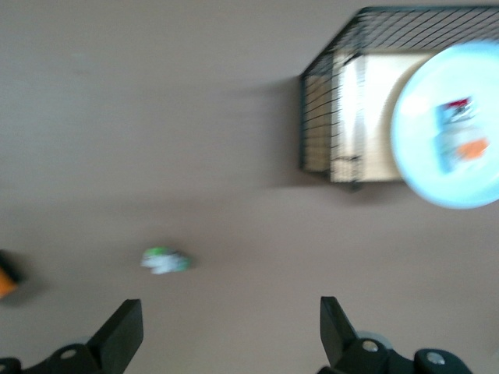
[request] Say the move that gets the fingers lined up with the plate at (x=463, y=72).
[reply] 25.0cm right, then 18.0cm up
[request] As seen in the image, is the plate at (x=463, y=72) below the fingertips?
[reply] no
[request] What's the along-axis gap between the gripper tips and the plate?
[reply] 19.2cm
